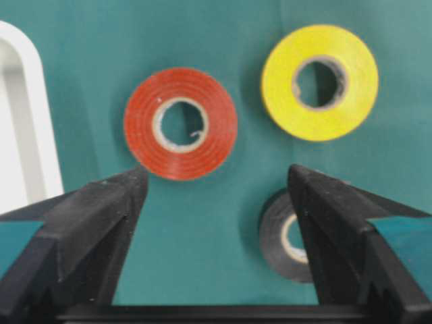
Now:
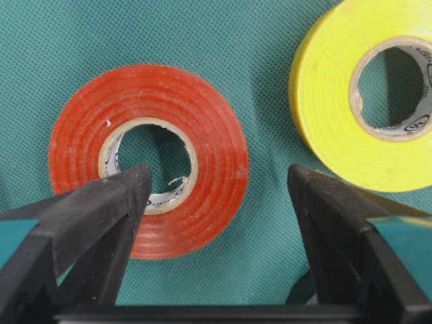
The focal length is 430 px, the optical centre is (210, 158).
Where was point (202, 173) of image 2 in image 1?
[210, 129]
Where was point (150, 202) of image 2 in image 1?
[180, 146]
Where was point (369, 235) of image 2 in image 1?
on the gripper
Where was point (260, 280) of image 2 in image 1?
[243, 201]
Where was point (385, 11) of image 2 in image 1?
[310, 42]
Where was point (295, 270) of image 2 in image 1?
[264, 195]
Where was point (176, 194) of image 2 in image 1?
[195, 142]
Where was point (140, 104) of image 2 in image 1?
[177, 89]
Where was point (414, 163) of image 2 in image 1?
[329, 125]
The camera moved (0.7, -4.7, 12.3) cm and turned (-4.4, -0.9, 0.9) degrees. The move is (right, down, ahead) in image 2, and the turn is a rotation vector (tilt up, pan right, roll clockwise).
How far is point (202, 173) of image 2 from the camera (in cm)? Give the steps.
Same point in image 1: (210, 129)
Lens distortion: small
Corrected for the turn = (210, 129) rotated by (4.4, 0.9, -0.9) degrees = (216, 96)
Parallax in y = 96 - 173 = -77 px
Pixels from centre = 96 - 158 = -62 px
Depth = (focal length · move down - pixels from centre · move ahead) / parallax = (430 · (-4.7) - (-62) · 12.3) / (-77) = (-2021 - (-762.6)) / (-77) = -1258.4 / (-77) = 16.3 cm
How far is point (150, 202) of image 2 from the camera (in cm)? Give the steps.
Same point in image 1: (180, 146)
Lens distortion: small
Corrected for the turn = (180, 146) rotated by (4.4, 0.9, -0.9) degrees = (186, 113)
Parallax in y = 113 - 202 = -89 px
Pixels from centre = 113 - 158 = -45 px
Depth = (focal length · move down - pixels from centre · move ahead) / parallax = (430 · (-4.7) - (-45) · 12.3) / (-89) = (-2021 - (-553.5)) / (-89) = -1467.5 / (-89) = 16.5 cm
